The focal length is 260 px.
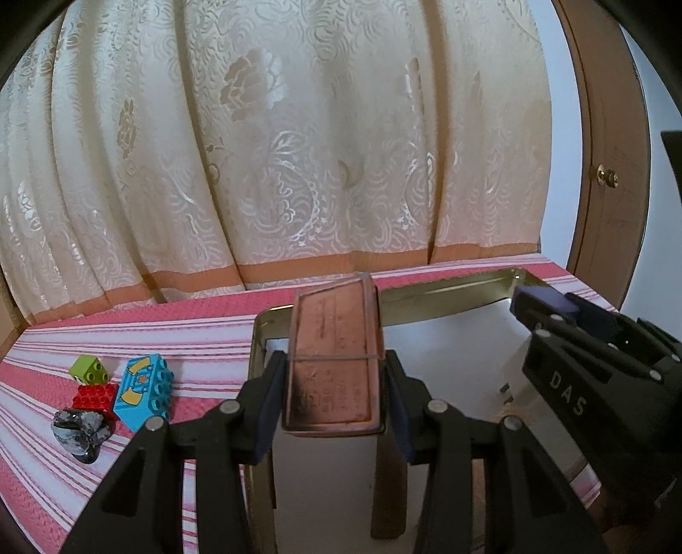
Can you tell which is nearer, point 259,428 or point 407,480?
point 259,428

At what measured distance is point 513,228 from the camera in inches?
14.13

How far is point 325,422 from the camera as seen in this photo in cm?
9.2

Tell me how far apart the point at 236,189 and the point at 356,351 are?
0.866 feet

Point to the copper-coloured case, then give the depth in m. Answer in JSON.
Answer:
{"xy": [333, 362], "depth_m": 0.106}

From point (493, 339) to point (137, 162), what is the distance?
460 millimetres

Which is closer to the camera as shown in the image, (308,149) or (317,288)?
(317,288)

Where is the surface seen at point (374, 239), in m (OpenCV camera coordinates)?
(0.056, -0.070, 0.346)

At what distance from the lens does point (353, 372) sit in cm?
10.1

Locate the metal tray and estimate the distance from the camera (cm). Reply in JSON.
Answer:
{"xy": [448, 294], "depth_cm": 24.3}

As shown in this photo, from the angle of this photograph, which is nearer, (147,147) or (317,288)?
(317,288)

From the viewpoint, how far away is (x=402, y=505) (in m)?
0.107

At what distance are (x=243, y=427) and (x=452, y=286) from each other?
230 mm

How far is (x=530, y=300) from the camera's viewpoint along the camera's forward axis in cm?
12.1

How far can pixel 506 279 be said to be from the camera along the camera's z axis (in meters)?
0.247

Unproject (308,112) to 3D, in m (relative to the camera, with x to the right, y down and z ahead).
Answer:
(-0.028, -0.196, 0.236)

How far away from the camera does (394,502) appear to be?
110 mm

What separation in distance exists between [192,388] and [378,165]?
1.042 ft

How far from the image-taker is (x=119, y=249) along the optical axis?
0.274m
